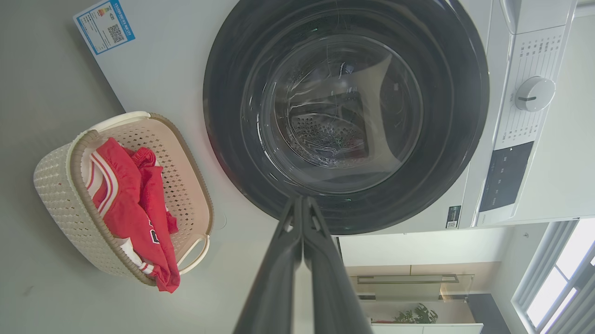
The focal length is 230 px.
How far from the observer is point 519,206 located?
0.414 meters

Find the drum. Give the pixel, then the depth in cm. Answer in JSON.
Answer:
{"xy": [326, 134], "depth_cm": 44.7}

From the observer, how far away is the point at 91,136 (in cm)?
27.3

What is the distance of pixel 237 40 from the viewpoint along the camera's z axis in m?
0.333

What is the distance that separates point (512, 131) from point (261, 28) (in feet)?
1.380

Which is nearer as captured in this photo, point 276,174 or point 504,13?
point 504,13

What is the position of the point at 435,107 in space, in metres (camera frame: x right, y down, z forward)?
(0.224, -0.088, 0.366)

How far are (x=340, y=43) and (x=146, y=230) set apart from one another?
1.385ft

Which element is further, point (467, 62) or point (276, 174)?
point (276, 174)

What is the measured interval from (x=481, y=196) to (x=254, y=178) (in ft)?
1.401

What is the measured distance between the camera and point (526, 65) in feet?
0.996

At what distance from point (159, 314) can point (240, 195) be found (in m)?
0.318

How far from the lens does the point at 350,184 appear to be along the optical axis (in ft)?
1.536

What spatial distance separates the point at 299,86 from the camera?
408 mm

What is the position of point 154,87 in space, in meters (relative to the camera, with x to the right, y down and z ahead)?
(-0.263, -0.136, 0.413)

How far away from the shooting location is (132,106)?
43.8 centimetres

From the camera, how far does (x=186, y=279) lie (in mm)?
587
